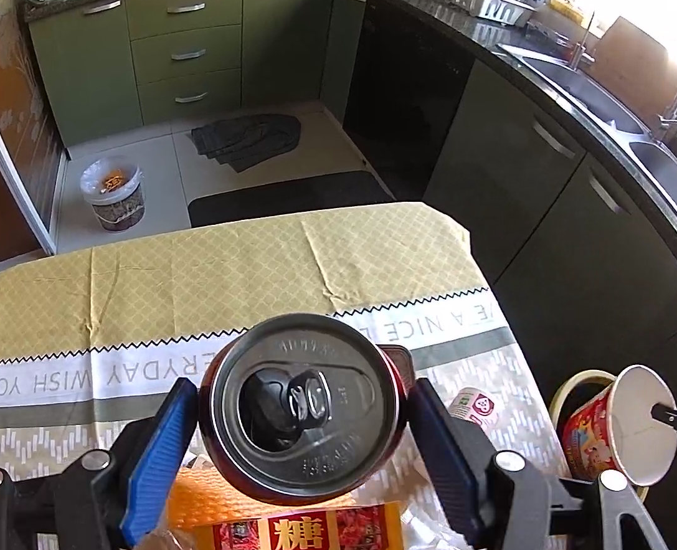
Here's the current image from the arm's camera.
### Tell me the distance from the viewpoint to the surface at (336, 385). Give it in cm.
Around 10.4 cm.

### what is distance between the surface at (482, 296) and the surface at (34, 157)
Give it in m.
1.494 m or so.

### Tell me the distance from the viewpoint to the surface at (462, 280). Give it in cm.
Depth: 42.7 cm.

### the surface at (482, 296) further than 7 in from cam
Yep.

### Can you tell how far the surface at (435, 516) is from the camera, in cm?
Around 27.3 cm.

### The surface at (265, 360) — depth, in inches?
I'd estimate 4.1 in.

